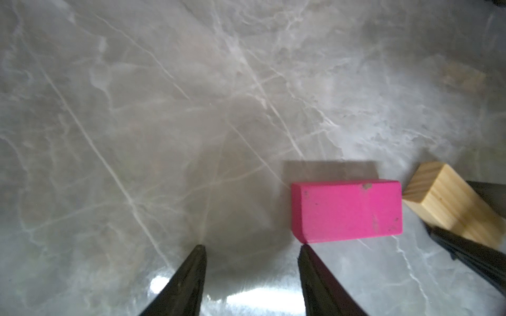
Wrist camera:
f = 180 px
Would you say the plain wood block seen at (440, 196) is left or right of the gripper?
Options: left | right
right
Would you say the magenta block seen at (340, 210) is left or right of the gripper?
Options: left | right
right
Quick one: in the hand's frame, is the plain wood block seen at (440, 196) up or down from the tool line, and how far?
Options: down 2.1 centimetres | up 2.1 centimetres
up 2.1 centimetres
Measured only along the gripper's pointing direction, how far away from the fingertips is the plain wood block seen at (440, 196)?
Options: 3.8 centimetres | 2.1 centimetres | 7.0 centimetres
2.1 centimetres
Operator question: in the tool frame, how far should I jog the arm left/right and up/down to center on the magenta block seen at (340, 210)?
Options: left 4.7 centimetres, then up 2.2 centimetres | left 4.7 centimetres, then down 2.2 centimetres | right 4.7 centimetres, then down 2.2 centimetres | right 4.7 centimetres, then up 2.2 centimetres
right 4.7 centimetres, then up 2.2 centimetres
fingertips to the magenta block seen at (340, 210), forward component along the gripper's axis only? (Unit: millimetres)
9 millimetres
